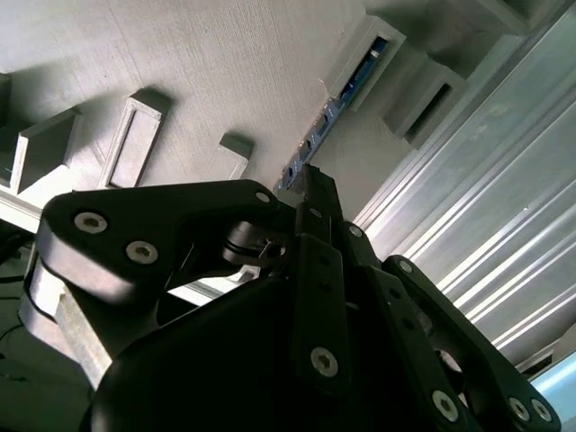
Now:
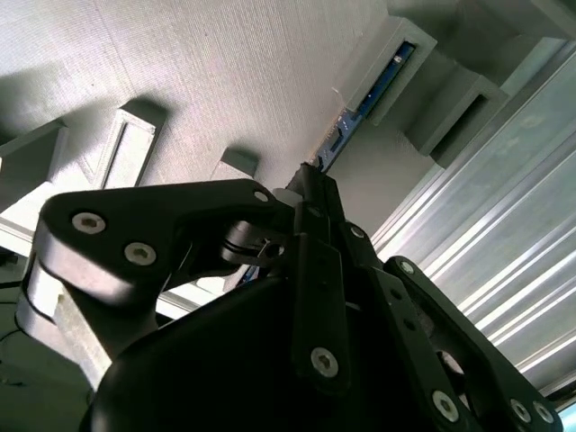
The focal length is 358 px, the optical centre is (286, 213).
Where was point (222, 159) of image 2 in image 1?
[221, 143]
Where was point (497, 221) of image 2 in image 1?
[471, 203]
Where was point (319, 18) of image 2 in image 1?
[305, 17]
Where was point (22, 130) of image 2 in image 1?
[42, 116]
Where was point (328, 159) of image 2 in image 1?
[316, 143]
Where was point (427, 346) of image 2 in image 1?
on the gripper
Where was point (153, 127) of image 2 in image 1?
[159, 114]
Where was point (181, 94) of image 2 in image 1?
[184, 84]
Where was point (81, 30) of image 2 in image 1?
[96, 27]
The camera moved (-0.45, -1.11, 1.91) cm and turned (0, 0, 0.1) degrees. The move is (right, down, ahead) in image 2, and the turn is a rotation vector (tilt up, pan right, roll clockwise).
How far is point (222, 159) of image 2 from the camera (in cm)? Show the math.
In image 1: (221, 143)
Lens distortion: small
With the camera's turn undone = (221, 143) rotated by (0, 0, -0.1) degrees = (221, 143)
Disparity in y = 143 - 159 = -16 px
Pixels from centre = 143 - 213 = -70 px
Depth = (focal length · move down - pixels from centre · move ahead) / disparity = (358 · (-1.11) - (-70) · 1.91) / (-16) = (-397.38 - (-133.7)) / (-16) = -263.68 / (-16) = 16.5 cm
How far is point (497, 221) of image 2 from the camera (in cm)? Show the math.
In image 1: (471, 203)
Lens distortion: small
With the camera's turn undone = (471, 203) rotated by (0, 0, -0.1) degrees = (471, 203)
Disparity in x = 471 - 497 = -26 px
Pixels from centre = 471 - 286 = 185 px
Depth = (focal length · move right - pixels from centre · move ahead) / disparity = (358 · (-0.45) - 185 · 1.91) / (-26) = (-161.1 - 353.35) / (-26) = -514.45 / (-26) = 19.8 cm
